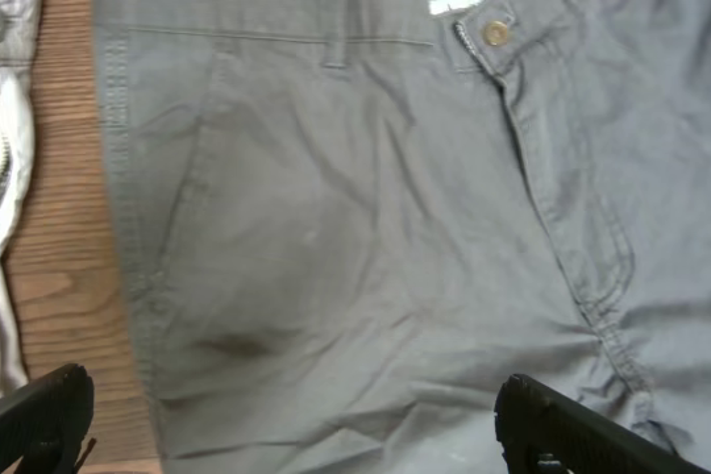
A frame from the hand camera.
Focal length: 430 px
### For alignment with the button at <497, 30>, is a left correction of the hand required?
no

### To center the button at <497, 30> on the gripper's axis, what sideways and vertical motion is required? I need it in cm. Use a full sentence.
Aligning the claw with the button at <497, 30> in the gripper's own frame takes 12.4 cm to the right and 7.2 cm up.

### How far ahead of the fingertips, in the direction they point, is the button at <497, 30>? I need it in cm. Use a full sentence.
The remaining forward travel before the fingers are even with the button at <497, 30> is 22.3 cm.

